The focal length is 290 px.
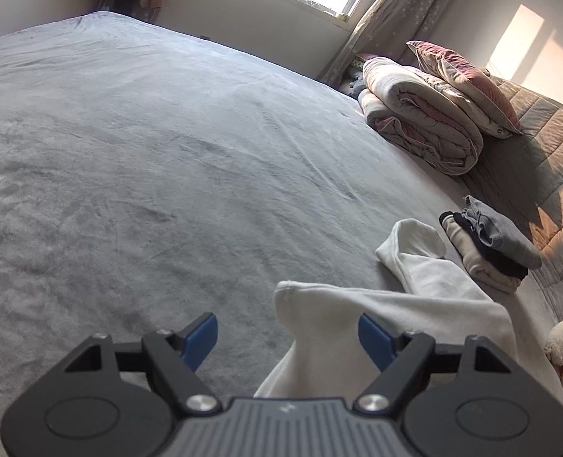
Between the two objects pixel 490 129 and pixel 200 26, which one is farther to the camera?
pixel 200 26

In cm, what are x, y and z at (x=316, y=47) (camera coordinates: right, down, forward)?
(28.1, -150.9, 209.5)

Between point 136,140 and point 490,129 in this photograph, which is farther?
point 490,129

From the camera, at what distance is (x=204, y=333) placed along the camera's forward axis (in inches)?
4.70

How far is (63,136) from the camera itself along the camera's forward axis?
0.27m

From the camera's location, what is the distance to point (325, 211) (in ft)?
1.30

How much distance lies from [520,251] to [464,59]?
100.3cm

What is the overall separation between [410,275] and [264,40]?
240.5cm

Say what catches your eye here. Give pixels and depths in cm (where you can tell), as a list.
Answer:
- white sweatshirt (409, 297)
- wide bed (153, 136): 35.5 cm
- rolled quilt (421, 124): 97.5 cm

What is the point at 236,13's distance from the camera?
1897mm

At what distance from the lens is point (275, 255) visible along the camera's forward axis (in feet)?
0.94

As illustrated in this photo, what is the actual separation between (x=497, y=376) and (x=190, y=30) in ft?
8.73

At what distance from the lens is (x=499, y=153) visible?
3.236 feet

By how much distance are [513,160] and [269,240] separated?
118.8 cm

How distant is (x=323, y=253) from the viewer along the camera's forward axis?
320mm

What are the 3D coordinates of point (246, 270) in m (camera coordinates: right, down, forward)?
(-0.031, 0.037, 0.256)

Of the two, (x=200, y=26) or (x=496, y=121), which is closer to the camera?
(x=496, y=121)

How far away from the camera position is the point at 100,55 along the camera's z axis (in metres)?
0.54
